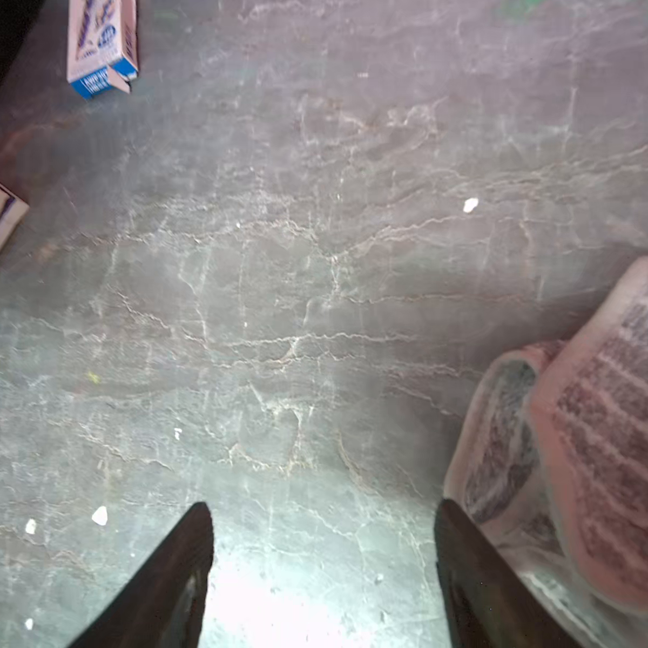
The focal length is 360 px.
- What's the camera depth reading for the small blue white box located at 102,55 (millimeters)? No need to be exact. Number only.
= 257
